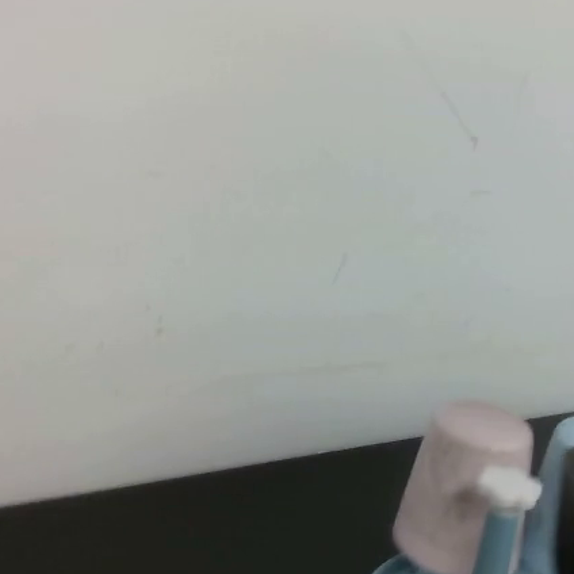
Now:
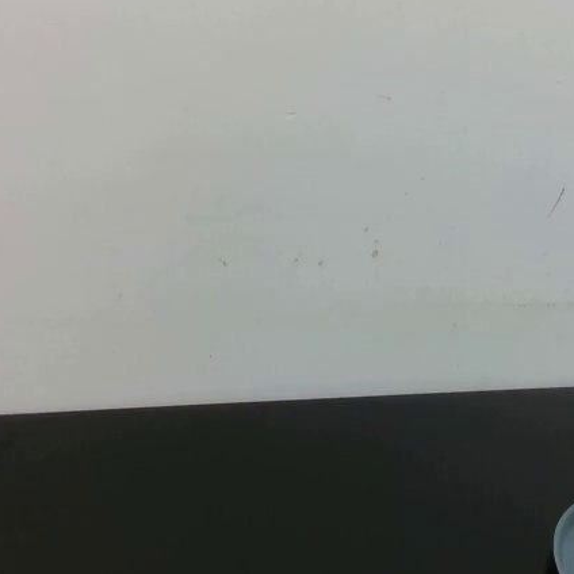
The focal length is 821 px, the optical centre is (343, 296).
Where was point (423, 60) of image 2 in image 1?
[193, 135]
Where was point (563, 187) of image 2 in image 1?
[347, 253]
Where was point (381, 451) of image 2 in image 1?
[175, 542]
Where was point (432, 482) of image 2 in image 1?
[230, 571]
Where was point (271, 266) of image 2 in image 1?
[41, 354]
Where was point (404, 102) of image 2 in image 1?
[176, 177]
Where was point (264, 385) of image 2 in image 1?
[43, 483]
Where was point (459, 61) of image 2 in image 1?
[231, 135]
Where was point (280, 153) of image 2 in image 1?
[43, 235]
